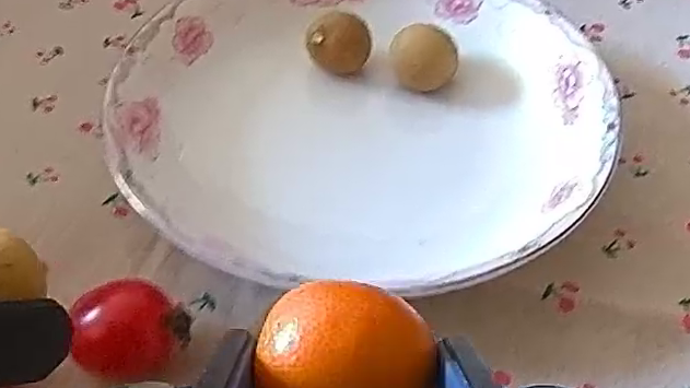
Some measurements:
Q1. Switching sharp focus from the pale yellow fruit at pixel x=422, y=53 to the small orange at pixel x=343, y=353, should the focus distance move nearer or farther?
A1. Nearer.

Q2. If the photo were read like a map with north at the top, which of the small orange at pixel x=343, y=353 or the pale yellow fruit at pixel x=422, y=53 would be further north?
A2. The pale yellow fruit.

